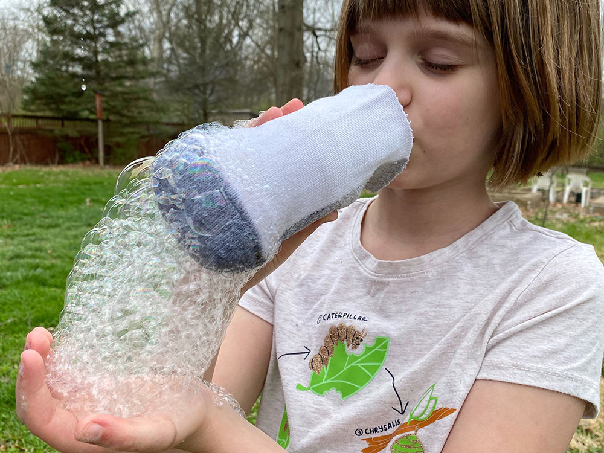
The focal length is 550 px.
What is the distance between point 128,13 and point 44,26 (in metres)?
5.23

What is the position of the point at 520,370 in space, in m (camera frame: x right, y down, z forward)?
(0.40, 0.26, 1.00)

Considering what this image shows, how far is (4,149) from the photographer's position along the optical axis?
14.7 m

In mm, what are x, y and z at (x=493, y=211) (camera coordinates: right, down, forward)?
(458, -37, 1308)

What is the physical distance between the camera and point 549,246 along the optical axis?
116cm

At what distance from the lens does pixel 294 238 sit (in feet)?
2.97

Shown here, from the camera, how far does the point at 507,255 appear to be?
1.18 meters

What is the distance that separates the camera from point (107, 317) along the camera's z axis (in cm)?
85

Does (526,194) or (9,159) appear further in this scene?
(9,159)

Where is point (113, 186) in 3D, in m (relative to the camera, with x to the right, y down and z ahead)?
(-3.50, -0.74, 10.16)

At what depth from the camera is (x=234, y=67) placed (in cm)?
1544

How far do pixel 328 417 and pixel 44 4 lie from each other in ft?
28.2

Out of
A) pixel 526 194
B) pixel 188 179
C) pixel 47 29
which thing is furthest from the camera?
pixel 47 29

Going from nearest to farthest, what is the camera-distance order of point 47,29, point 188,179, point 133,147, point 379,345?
point 188,179 → point 379,345 → point 47,29 → point 133,147

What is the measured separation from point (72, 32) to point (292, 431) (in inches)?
471

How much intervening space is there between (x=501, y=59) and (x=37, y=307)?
11.9 ft

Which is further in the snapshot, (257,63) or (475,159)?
(257,63)

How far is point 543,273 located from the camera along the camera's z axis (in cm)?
109

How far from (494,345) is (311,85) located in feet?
32.2

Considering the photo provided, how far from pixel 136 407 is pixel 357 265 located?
0.66m

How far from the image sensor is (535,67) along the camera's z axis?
1091mm

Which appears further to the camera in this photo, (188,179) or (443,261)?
(443,261)

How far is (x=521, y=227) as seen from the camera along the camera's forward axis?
1240 mm
